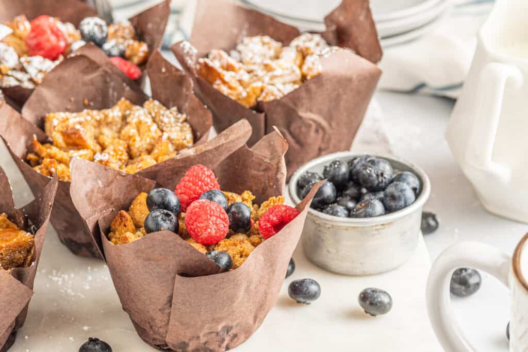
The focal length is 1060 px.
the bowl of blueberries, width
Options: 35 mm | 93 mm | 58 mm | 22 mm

58 mm

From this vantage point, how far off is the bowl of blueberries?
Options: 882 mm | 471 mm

471 mm

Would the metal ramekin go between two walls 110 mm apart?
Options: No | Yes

Yes

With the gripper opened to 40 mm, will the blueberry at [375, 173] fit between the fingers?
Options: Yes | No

Yes

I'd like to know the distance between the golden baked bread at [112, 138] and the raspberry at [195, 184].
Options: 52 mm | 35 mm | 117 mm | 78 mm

78 mm

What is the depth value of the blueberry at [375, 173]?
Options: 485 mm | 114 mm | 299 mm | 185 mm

485 mm

